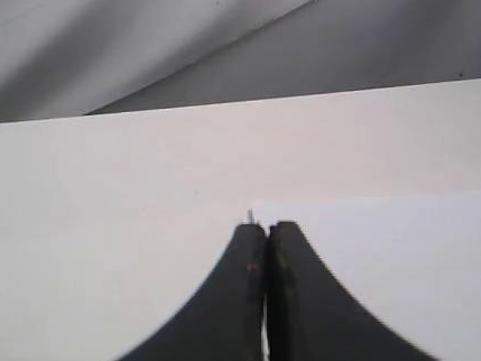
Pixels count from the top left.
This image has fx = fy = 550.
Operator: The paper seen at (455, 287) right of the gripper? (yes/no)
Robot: yes
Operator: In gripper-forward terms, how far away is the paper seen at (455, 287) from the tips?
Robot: roughly 24.6 centimeters
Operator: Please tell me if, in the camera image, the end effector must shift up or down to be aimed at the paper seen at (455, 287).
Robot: down
